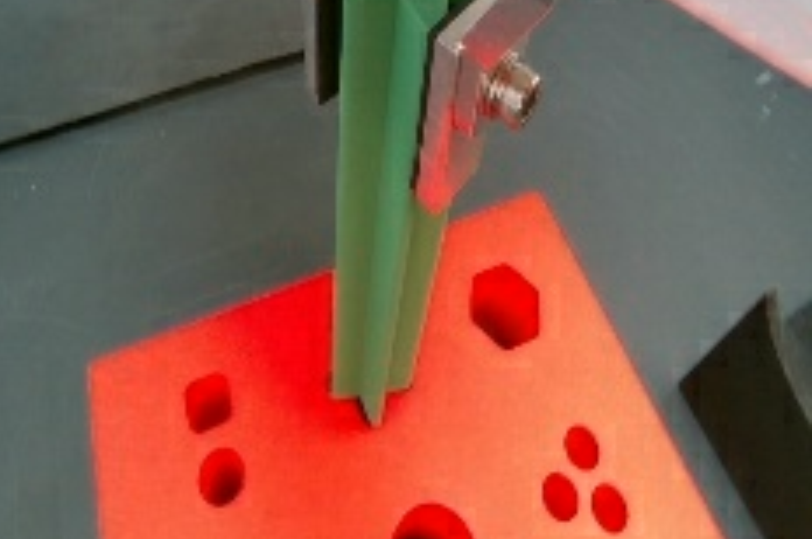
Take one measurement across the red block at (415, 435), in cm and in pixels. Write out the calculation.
True span ≈ 24.1 cm
Edge pixels: (96, 435), (666, 435)
Span in the image = 666 − 96 = 570 px
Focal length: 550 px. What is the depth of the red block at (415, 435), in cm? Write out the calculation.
Distance = focal length × true span / span in the image = 550 × 24.1 / 570 = 23.3 cm
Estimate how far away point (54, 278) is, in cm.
31.2
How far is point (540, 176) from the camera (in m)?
0.36
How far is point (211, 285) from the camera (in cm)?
31.5
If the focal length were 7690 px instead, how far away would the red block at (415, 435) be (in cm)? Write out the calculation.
Distance = focal length × true span / span in the image = 7690 × 24.1 / 570 = 325.1 cm
